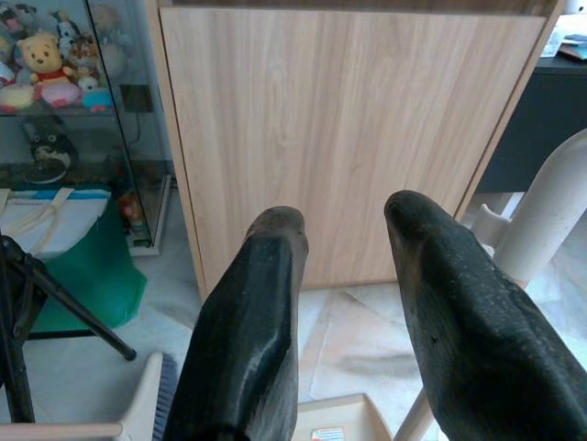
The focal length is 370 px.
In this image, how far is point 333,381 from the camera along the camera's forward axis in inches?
30.56

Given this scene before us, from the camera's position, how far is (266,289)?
62mm

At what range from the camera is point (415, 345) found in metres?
0.08

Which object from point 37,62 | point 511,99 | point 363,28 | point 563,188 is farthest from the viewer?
point 37,62

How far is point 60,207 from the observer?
79.5 cm

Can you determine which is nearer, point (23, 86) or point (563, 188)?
point (563, 188)

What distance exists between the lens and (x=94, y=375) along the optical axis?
75.7cm

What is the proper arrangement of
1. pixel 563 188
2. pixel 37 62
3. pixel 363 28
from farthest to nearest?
pixel 37 62 → pixel 363 28 → pixel 563 188

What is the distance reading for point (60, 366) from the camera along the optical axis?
76.8 centimetres

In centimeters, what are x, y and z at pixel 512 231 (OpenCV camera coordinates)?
(11.1, 0.8, 18.9)

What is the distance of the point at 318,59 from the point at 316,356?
609 mm

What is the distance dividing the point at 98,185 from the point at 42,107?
18.9 centimetres

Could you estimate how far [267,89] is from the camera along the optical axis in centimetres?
53.1

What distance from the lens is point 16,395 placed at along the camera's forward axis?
1.341 feet

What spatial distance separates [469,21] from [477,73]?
3.31 inches

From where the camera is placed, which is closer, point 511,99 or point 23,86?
point 511,99

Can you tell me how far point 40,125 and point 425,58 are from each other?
0.91m

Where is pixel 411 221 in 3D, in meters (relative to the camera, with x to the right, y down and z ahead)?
(0.026, 0.002, 0.083)

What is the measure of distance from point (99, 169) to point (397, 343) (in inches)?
31.82

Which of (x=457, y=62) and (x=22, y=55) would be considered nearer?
(x=457, y=62)

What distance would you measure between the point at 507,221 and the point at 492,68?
1.538ft

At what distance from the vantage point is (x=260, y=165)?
617 mm

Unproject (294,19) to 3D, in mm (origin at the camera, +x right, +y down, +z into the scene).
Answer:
(-1, -250, 474)
